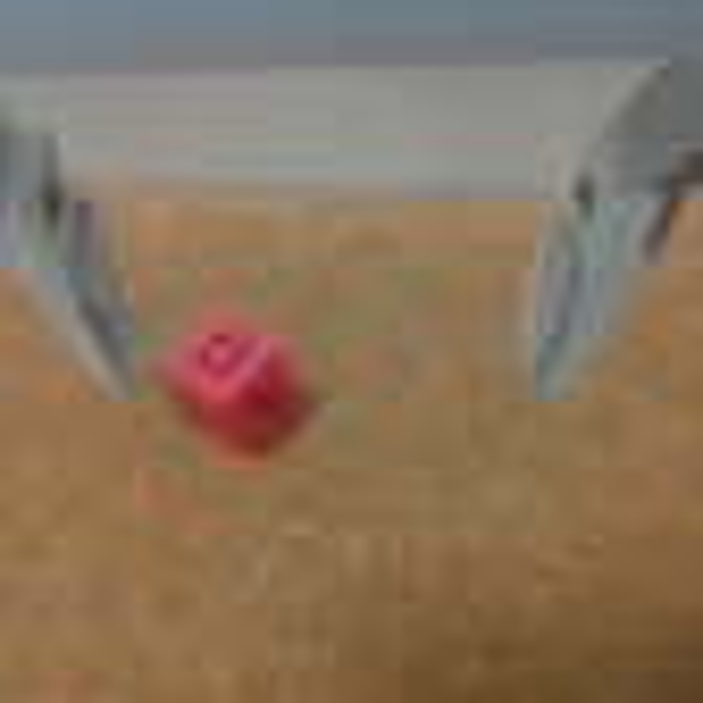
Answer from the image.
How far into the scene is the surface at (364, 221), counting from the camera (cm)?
42.2 cm
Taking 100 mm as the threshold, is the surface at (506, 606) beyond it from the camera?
Yep
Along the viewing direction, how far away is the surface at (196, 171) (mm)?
456 mm
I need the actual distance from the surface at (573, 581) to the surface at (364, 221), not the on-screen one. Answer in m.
0.201 m
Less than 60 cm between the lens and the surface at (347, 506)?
Yep
